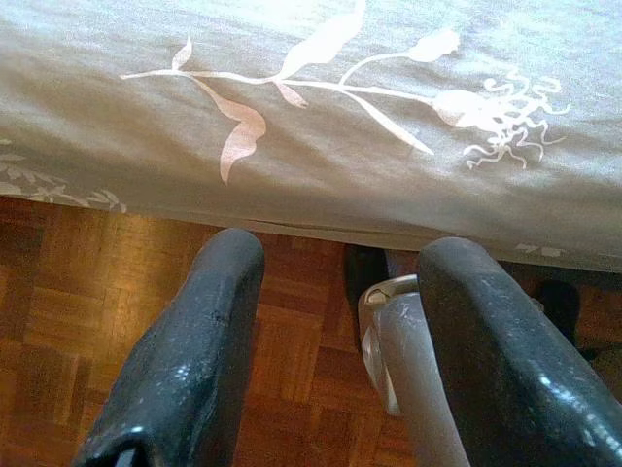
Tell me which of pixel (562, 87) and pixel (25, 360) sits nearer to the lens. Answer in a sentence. That's pixel (562, 87).
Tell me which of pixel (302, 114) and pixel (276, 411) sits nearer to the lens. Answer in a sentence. That's pixel (302, 114).
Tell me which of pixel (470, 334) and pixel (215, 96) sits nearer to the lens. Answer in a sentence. That's pixel (470, 334).
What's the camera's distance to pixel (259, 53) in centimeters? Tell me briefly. Looks like 21.3 centimetres.
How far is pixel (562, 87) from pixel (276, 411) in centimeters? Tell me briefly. 66.8 centimetres or so.
